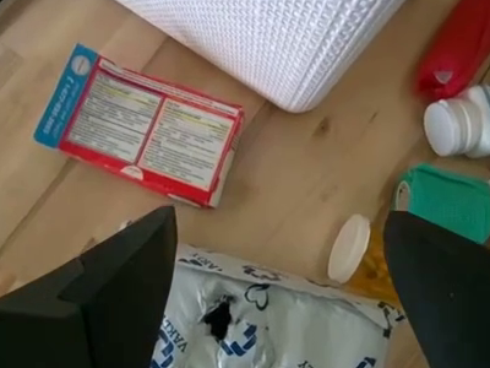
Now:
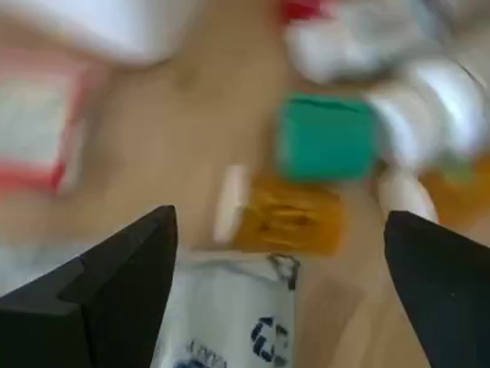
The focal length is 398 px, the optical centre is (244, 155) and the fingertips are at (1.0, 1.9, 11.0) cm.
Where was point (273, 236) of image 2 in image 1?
[379, 286]
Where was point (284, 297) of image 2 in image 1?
[381, 342]
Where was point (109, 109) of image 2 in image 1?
[253, 145]
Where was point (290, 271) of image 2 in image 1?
[392, 322]
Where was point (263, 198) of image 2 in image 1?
[373, 249]
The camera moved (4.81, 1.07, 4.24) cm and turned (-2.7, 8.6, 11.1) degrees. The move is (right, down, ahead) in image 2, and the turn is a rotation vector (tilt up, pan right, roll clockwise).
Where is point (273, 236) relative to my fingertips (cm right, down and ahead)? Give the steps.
Match in image 1: (379, 286)
Lens distortion: small
With the camera's turn undone = (379, 286) rotated by (2.7, -8.6, -11.1) degrees = (334, 239)
Shift in x = 334 - 273 = 61 px
Pixels from centre = 334 - 244 = 90 px
Depth = (focal length × move right - pixels from centre × move ahead) / shift = (398 × 4.81 - 90 × 4.24) / 61 = (1914.38 - 381.6) / 61 = 1532.78 / 61 = 25.1 cm
Right of the camera = (x - centre x) × depth / focal length = (273 - 244) × 25.1 / 398 = 1.8 cm
Down from the camera = (y - centre y) × depth / focal length = (236 - 155) × 25.1 / 398 = 5.1 cm
From the fingertips = (right, down, depth) - fingertips = (1.8, 5.1, 25.1) - (1.0, 1.9, 11.0) = (0.8, 3.2, 14.1) cm
Between the fingers? no
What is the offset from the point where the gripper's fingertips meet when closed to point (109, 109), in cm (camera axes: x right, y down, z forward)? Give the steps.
Match in image 1: (253, 145)
Lens distortion: small
With the camera's turn undone = (253, 145) rotated by (2.7, -8.6, -11.1) degrees = (189, 130)
Shift in x = 189 - 109 = 80 px
Pixels from centre = 189 - 244 = -55 px
Depth = (focal length × move right - pixels from centre × move ahead) / shift = (398 × 4.81 - (-55) × 4.24) / 80 = (1914.38 - (-233.2)) / 80 = 2147.58 / 80 = 26.8 cm
Right of the camera = (x - centre x) × depth / focal length = (109 - 244) × 26.8 / 398 = -9.1 cm
Down from the camera = (y - centre y) × depth / focal length = (109 - 155) × 26.8 / 398 = -3.1 cm
From the fingertips = (right, down, depth) - fingertips = (-9.1, -3.1, 26.8) - (1.0, 1.9, 11.0) = (-10.1, -5.0, 15.8) cm
Between the fingers? no
